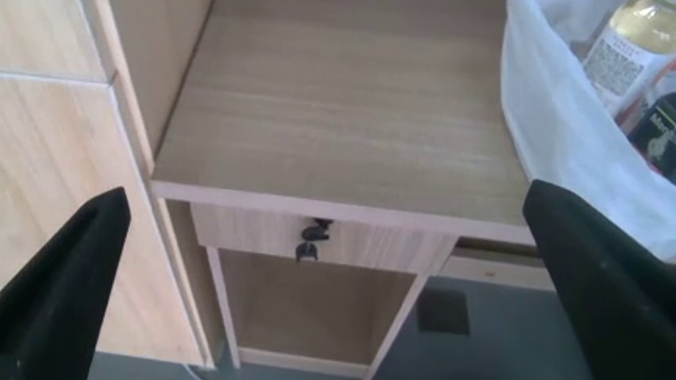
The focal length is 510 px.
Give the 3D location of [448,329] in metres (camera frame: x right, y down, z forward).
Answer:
(0.236, 0.310, 1.180)

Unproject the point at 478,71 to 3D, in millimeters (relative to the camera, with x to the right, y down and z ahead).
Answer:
(155, -133, 631)

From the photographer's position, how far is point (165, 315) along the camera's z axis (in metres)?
0.78

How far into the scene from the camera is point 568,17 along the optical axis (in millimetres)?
653

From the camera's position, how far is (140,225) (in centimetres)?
56.8

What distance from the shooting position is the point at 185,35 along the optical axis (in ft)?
1.85

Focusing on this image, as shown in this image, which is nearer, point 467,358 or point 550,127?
point 550,127

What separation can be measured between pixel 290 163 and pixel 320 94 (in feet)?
0.33

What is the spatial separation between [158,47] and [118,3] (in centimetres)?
10.2

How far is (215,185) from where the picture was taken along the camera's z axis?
48.9 centimetres

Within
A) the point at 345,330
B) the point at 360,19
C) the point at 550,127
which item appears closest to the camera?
the point at 550,127

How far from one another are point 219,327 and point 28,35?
0.70 metres

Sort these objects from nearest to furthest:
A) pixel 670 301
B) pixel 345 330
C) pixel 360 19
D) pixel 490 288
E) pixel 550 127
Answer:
pixel 670 301 < pixel 550 127 < pixel 360 19 < pixel 345 330 < pixel 490 288

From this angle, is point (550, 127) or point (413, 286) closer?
point (550, 127)

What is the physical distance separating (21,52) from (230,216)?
24.5 centimetres

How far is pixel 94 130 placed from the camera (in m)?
0.45

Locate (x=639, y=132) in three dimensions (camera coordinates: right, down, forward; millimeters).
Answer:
(265, -50, 509)

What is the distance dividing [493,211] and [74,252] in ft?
1.49

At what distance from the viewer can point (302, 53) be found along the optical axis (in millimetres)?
613

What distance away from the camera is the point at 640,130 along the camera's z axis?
0.51 meters

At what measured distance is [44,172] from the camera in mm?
500

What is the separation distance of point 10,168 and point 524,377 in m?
1.05

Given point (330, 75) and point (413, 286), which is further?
point (413, 286)
